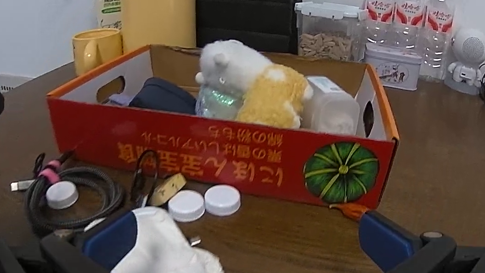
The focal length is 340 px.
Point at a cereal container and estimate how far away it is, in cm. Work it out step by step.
Location: (329, 29)
Endpoints: (297, 28), (363, 34)
Size in the image = sqrt((363 - 297)^2 + (34 - 28)^2) = 66 px
Real size ≈ 12.1 cm
Distance from the camera = focal length * real size / size in the image = 340 * 12.1 / 66 = 62.3 cm
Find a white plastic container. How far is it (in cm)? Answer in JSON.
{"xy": [397, 66], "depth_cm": 56.3}
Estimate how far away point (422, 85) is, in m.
0.607
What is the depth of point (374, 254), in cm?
11.5
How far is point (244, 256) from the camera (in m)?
0.234
